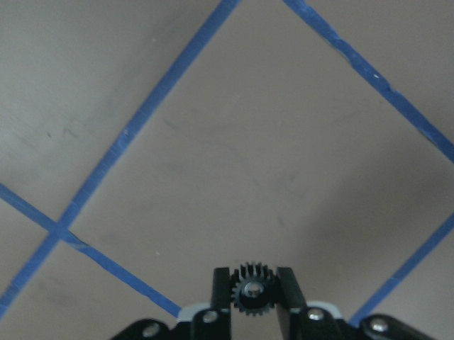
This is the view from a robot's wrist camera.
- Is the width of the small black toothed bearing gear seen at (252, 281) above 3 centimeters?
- no
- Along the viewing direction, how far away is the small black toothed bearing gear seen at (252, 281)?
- approx. 14.1 centimeters
